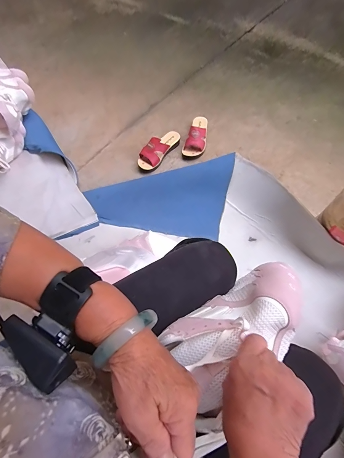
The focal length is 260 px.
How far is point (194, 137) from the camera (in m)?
1.043
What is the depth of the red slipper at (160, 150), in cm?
105.2
